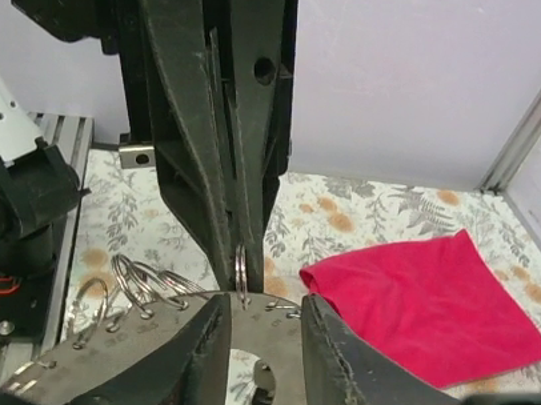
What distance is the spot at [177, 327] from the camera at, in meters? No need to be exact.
0.17 meters
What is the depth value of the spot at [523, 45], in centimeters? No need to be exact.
82 centimeters
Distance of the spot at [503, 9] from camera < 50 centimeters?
no
